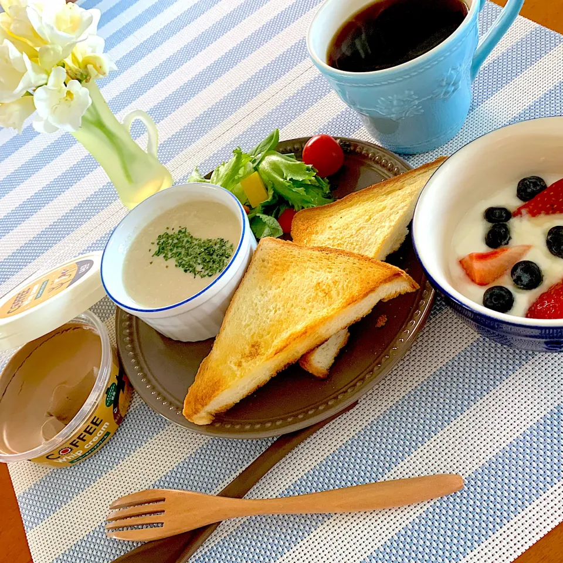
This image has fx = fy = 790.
Is it the brown ceramic plate or the salad greens that's closer to the camera? Tell me briefly.

It looks like the brown ceramic plate is nearer.

The strawberry slice at column 492, row 263 is how far from the camera? I need it in millimetres. Tell me briefly.

Looks like 401mm.

From the camera's viewpoint, is the wooden fork closer in than point column 61, row 167? Yes or no?

yes

Please tell me the depth of the toasted bread triangle at column 285, row 317 as seen from the camera. I need it in millimetres. Tell me briefly.

It's 469mm away.

Is point column 176, row 481 more distant from the camera than 800mm? Yes or no?

no

Tell me the distance from the viewpoint to point column 304, row 187. I need it in millimetres. Tell me briefly.

529mm.

At what distance from the camera does point column 111, row 420 appear? I need it in millimetres. Tell me briefly.

486mm from the camera.

